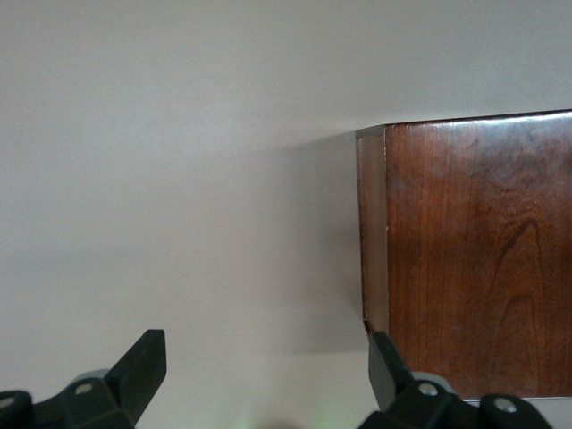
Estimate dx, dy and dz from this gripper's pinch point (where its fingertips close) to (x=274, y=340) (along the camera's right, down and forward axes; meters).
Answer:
(-0.016, 0.172, 0.497)

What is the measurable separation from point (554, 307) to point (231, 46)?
0.576 m

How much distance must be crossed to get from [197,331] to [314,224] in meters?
0.305

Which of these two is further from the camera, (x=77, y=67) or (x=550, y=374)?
(x=77, y=67)

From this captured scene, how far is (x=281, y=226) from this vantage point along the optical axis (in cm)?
61.3

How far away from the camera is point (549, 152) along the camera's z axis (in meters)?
0.365

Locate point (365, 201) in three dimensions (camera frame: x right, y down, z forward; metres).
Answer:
(0.116, -0.026, 0.530)

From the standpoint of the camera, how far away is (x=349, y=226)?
608 mm

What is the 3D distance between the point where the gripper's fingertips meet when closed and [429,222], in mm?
284

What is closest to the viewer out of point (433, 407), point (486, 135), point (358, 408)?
point (433, 407)

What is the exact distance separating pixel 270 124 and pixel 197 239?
0.795 feet

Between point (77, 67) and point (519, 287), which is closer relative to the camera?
point (519, 287)

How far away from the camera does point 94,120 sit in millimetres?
590

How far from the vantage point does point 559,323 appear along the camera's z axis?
1.326ft

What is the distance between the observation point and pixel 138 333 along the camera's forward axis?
67.1 centimetres

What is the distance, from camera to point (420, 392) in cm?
10.6

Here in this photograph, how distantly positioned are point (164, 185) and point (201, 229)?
101mm

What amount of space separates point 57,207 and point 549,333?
778 mm

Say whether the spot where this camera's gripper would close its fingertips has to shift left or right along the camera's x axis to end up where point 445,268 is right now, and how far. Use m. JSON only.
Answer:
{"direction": "right", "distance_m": 0.191}

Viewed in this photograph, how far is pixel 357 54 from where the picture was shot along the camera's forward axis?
550mm

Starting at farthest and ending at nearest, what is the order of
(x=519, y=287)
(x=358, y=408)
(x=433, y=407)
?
(x=358, y=408), (x=519, y=287), (x=433, y=407)

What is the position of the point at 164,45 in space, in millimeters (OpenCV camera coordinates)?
(-202, -282, 560)

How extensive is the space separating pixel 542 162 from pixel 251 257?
1.469ft

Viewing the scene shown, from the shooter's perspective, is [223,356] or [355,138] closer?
[355,138]

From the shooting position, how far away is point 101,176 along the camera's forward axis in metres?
0.610

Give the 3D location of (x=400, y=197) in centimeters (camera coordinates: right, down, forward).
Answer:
(12.4, -2.3, 38.2)

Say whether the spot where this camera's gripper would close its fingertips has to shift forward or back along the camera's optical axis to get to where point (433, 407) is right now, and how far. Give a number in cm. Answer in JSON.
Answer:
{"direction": "back", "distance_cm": 6.7}
